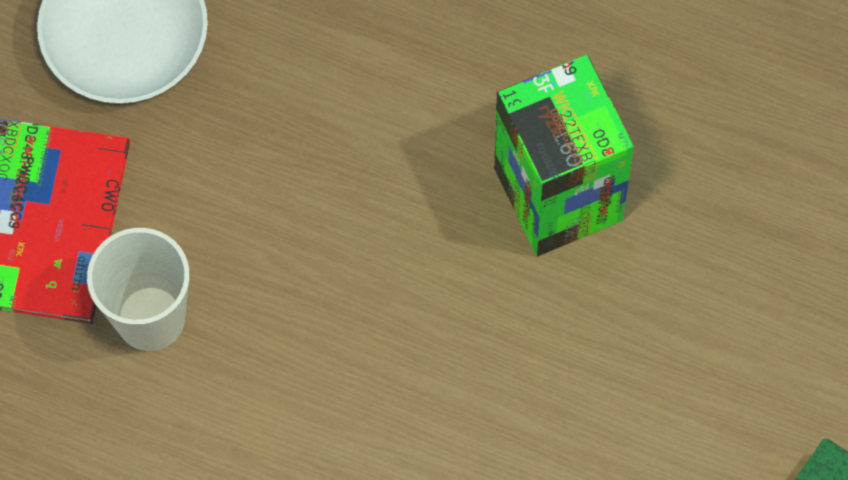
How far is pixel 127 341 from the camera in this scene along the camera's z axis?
205.5 centimetres

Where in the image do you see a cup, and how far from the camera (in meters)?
(141, 286), 2.072 meters

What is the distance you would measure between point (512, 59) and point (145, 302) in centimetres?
30.3

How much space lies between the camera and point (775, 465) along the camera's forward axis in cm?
203.5

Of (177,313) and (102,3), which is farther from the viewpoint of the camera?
(102,3)

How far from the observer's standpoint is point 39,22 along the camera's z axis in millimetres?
2112

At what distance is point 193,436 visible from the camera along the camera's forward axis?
204.5cm

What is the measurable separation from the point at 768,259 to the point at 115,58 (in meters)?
0.47

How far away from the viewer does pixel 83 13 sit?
2141mm

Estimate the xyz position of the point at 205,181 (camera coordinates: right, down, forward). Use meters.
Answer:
(-0.148, -0.040, 2.106)

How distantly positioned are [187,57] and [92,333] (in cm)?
20.1

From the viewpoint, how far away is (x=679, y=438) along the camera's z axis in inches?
80.38

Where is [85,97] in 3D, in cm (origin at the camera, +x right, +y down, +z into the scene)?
(-23.1, -9.7, 212.8)

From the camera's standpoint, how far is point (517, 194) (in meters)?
2.06

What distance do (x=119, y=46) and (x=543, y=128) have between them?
336 mm

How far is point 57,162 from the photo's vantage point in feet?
6.89
